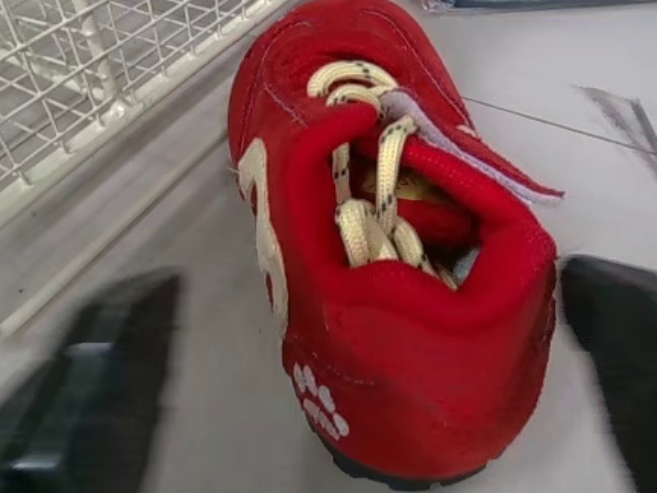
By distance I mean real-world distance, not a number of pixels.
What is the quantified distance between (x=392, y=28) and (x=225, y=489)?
0.404 ft

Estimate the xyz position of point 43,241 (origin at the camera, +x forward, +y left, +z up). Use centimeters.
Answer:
(17.4, 8.4, 0.1)

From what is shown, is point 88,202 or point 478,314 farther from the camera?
point 88,202

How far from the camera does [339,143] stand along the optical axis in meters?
0.113

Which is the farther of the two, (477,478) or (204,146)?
(204,146)

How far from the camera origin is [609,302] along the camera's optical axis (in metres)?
0.089

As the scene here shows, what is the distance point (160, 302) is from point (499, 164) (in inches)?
3.02

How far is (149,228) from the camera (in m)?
0.177

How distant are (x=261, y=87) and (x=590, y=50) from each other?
0.154 metres

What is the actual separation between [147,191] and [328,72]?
81 mm

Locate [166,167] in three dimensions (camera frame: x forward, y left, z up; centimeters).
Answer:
(19.2, 5.3, 2.6)

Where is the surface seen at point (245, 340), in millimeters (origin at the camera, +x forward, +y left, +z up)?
(153, 22, -24)

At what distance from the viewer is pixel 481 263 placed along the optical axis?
0.103 m

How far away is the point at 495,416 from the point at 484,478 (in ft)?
0.119

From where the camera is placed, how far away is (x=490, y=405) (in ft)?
0.328

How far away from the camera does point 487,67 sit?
22.1cm

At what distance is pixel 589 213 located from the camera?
0.578 feet

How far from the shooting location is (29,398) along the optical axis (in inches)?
2.48

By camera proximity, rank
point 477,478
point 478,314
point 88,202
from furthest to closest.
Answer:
point 88,202, point 477,478, point 478,314

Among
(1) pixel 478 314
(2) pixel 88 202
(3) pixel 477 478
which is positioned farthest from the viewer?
(2) pixel 88 202

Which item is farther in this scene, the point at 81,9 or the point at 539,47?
the point at 539,47

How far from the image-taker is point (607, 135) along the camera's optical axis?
19.6cm

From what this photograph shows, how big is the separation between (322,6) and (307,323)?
0.095 metres
